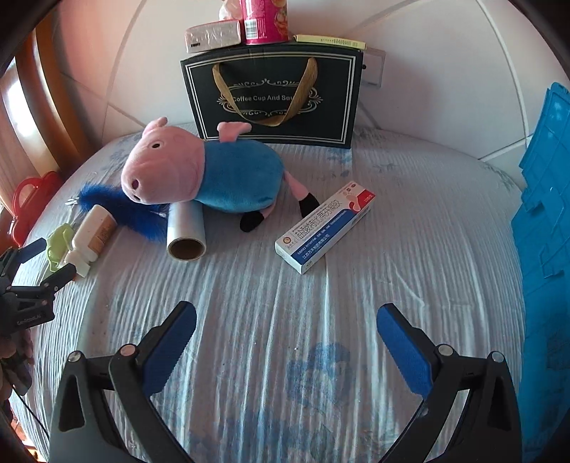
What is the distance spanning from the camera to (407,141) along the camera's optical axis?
379 mm

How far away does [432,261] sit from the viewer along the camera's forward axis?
0.226 metres

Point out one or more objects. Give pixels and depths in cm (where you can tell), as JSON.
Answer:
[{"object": "long medicine box", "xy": [326, 228], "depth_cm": 23.0}, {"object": "pig plush", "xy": [203, 171], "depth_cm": 19.7}, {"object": "film roll", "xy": [186, 232]}]

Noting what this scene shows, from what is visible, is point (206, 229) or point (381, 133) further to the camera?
point (381, 133)

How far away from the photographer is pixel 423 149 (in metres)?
0.367

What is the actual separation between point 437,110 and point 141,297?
619mm

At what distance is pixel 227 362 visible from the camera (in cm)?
17.9

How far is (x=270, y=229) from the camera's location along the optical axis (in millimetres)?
260

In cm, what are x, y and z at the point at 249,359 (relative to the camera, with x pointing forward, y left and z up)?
(18.1, 3.2, -10.9)

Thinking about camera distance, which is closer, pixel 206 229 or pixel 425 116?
pixel 206 229

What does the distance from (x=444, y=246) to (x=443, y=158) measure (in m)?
0.250

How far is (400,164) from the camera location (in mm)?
330

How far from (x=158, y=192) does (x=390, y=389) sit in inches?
10.85

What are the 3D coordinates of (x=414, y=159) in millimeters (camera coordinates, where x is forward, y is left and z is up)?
(342, -246, 155)

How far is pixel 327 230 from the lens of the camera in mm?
229

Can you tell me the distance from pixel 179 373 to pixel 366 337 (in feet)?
0.616

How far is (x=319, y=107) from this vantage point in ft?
0.956

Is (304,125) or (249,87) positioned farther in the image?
(304,125)
